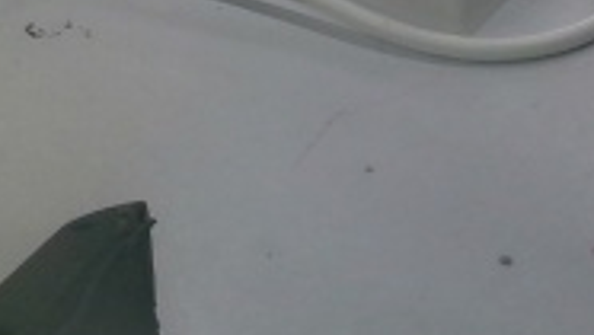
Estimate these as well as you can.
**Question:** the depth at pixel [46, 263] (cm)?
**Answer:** The distance from the camera to pixel [46, 263] is 8.1 centimeters.

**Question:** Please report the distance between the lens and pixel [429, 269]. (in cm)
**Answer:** Seen from the camera, pixel [429, 269] lies at a depth of 16.0 centimeters.

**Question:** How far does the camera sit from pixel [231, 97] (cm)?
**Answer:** The distance from the camera to pixel [231, 97] is 22.1 centimeters.

